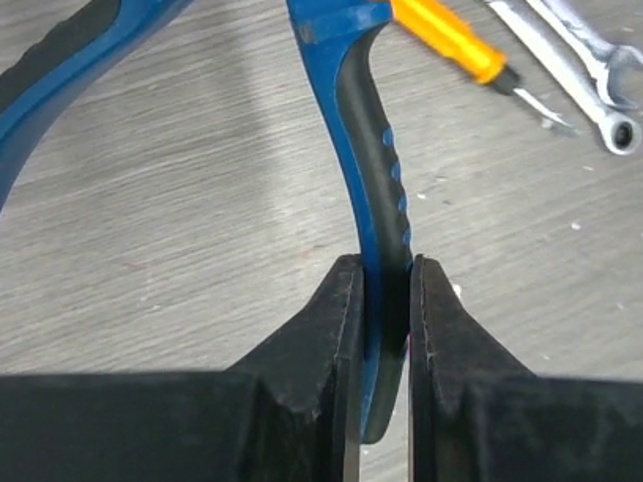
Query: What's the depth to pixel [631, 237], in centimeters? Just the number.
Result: 34.6
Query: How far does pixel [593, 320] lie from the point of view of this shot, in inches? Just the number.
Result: 13.9
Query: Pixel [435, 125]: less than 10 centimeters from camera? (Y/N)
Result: N
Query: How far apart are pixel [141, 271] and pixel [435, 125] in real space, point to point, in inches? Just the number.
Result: 6.2
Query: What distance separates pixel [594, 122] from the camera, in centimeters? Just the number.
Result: 32.5
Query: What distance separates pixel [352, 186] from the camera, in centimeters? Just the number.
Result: 13.2
